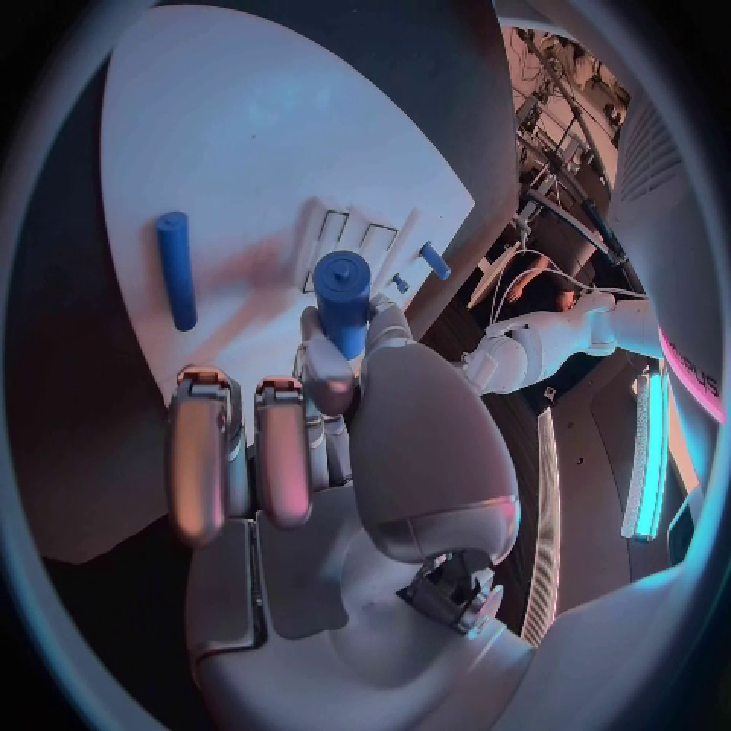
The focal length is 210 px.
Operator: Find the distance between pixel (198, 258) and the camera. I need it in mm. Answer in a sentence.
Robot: Pixel (198, 258) is at a depth of 81 mm.
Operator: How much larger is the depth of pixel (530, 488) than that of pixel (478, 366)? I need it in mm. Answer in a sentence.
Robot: Compared with pixel (478, 366), pixel (530, 488) is farther from the lens by 1230 mm.
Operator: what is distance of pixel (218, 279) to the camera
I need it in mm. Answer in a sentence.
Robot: The distance between the camera and pixel (218, 279) comes out to 98 mm.
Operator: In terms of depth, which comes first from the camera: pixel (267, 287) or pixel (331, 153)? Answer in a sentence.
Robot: Of pixel (267, 287) and pixel (331, 153), nearest the camera position is pixel (331, 153).
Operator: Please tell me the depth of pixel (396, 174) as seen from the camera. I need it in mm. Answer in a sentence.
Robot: Pixel (396, 174) lies at roughly 131 mm from the camera.
